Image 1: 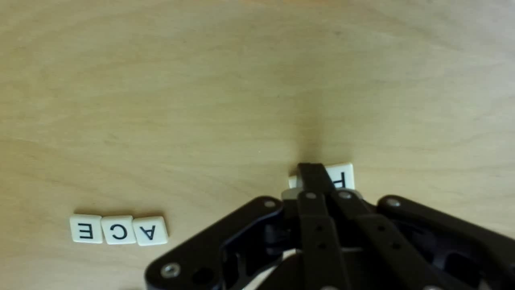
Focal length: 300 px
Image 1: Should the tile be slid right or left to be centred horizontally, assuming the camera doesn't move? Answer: right
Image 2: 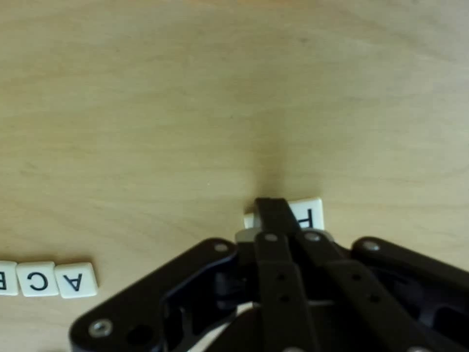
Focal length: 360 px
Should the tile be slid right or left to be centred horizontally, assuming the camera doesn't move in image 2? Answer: right
